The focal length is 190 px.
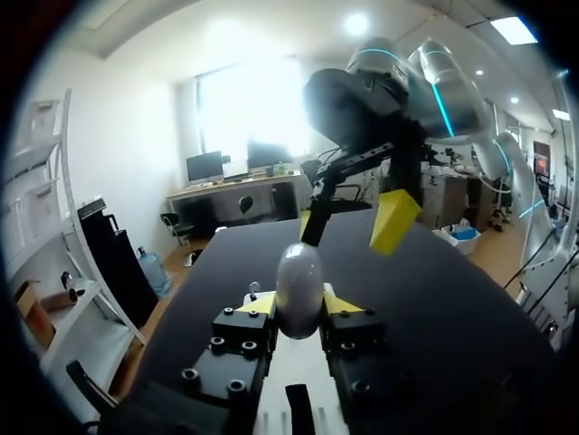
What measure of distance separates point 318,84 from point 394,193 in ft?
0.36

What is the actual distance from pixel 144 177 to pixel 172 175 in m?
0.62

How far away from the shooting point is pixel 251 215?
2438 millimetres

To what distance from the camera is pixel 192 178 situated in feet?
7.88

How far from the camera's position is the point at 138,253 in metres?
1.24

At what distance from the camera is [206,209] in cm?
244.8

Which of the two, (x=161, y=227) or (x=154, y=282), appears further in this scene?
(x=161, y=227)

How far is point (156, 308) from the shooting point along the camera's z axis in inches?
46.22

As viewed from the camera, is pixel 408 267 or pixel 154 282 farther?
pixel 154 282

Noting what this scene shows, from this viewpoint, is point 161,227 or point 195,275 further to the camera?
point 161,227

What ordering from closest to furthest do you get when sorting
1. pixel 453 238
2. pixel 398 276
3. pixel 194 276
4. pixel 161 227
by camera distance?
pixel 398 276 < pixel 194 276 < pixel 453 238 < pixel 161 227

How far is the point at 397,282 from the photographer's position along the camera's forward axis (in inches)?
12.17

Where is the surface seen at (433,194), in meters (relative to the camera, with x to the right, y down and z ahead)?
(1.311, -0.264, 1.492)

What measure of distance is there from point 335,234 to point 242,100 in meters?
2.85

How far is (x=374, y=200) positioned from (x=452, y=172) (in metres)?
1.34

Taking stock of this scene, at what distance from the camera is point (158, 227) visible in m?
1.89

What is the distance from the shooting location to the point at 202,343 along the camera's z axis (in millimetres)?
223

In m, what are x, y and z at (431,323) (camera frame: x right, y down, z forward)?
(0.199, 0.153, 0.203)

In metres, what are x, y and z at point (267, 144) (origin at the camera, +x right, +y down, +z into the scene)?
(-0.398, -0.996, 2.301)

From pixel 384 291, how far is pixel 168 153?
9.578 ft

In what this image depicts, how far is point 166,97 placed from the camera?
73.78 inches

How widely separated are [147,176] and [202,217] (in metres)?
1.00

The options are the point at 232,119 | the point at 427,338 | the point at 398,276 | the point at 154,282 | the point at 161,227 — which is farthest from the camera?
the point at 232,119
